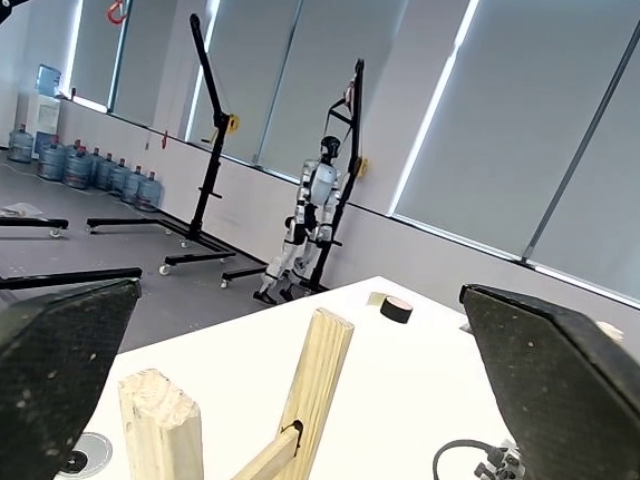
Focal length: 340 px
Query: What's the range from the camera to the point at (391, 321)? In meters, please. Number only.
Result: 0.984
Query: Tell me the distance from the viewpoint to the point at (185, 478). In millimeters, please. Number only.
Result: 97
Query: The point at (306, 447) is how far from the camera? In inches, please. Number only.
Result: 7.5
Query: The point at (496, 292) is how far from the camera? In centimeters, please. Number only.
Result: 9.3
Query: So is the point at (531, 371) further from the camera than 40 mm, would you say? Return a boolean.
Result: true
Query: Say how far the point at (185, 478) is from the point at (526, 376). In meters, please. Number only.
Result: 0.098
